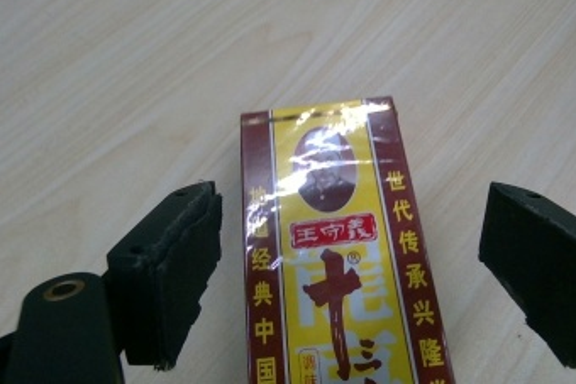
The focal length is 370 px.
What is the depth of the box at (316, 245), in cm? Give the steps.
Physical size ≈ 5.6 cm
Endpoints: (245, 250), (421, 240)
Size in pixels = √((421 − 245)² + (250 − 240)²) = 176 px
Depth = focal length × physical size ÷ size in pixels = 370 × 5.6 ÷ 176 = 11.8 cm
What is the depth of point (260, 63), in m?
0.180
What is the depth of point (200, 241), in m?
0.084
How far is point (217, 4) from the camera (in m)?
0.198
